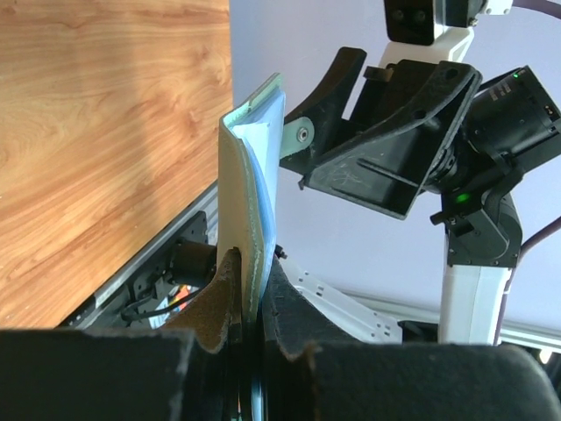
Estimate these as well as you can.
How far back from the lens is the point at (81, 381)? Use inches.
1.2
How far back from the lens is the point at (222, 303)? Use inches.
3.6
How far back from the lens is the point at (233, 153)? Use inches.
4.8
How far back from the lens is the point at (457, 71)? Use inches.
9.1
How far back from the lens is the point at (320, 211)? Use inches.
30.8
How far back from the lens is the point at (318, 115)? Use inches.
10.7
